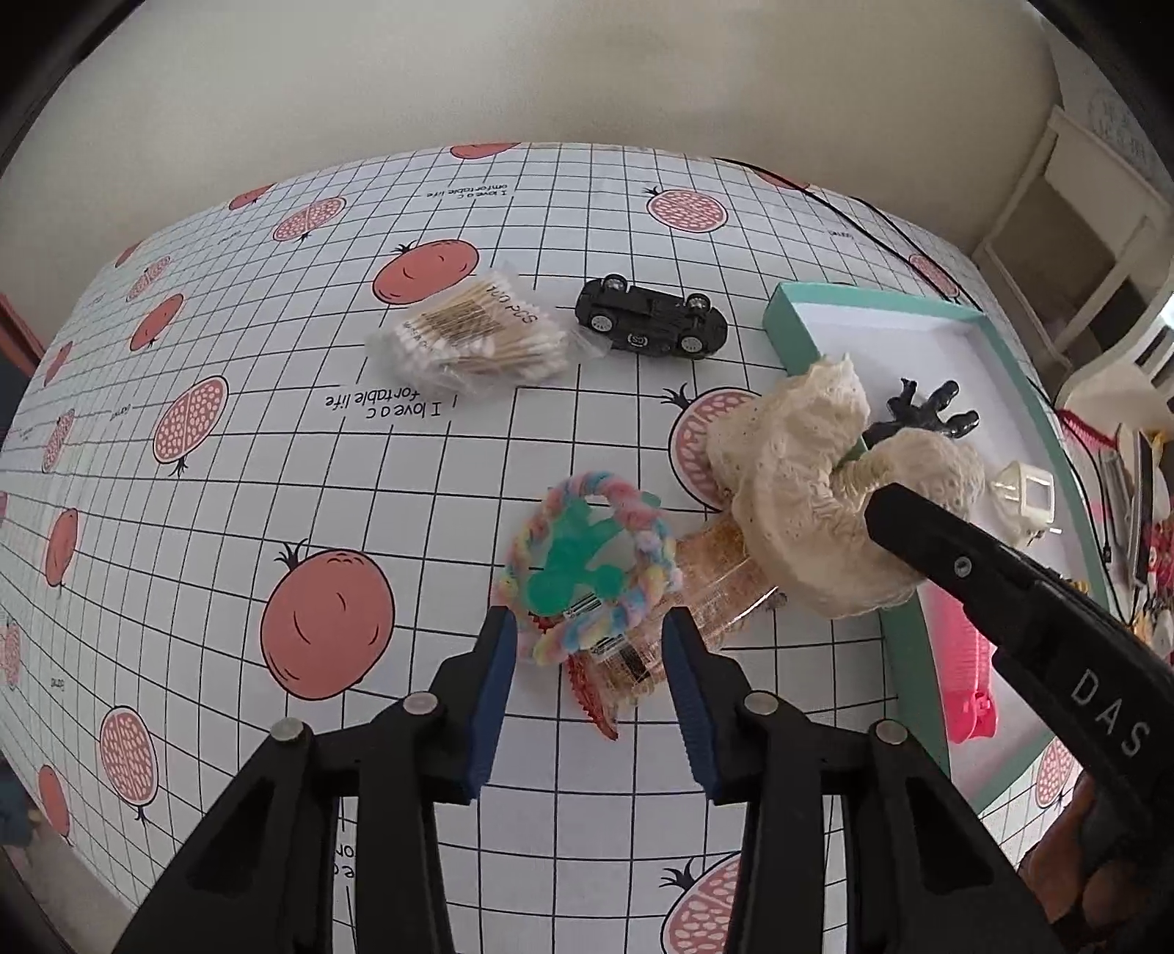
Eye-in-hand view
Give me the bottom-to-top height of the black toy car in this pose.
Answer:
1 inch
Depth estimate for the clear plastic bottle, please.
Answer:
6 inches
